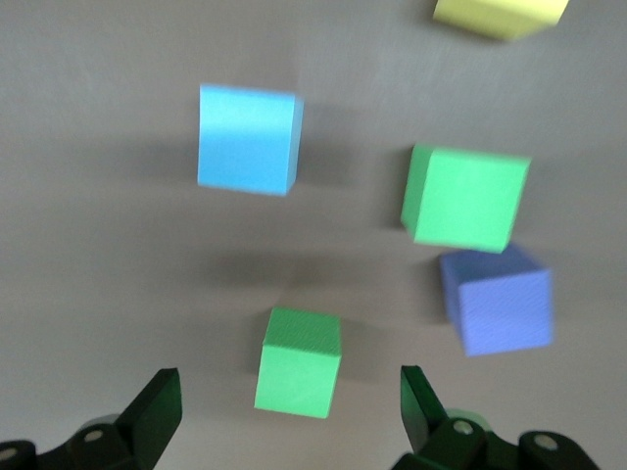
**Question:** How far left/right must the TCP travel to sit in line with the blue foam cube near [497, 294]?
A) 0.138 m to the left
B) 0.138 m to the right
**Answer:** B

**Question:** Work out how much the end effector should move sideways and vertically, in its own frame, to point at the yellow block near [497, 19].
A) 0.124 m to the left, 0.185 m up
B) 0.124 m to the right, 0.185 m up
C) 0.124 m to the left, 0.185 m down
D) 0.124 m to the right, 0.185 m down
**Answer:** B

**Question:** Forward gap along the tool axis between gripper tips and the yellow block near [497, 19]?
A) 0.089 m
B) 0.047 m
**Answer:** A

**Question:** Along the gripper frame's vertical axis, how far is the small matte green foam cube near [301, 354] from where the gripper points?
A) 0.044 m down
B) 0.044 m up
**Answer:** A

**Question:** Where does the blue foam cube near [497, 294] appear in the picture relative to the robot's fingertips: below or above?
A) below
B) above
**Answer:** B

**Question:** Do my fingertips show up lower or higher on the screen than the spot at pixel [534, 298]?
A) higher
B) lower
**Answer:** B

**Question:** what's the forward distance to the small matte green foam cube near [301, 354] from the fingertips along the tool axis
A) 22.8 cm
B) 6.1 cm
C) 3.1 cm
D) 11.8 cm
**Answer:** D

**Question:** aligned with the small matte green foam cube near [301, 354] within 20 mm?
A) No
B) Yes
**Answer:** A

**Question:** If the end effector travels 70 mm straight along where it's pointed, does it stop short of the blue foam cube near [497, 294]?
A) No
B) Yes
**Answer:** B

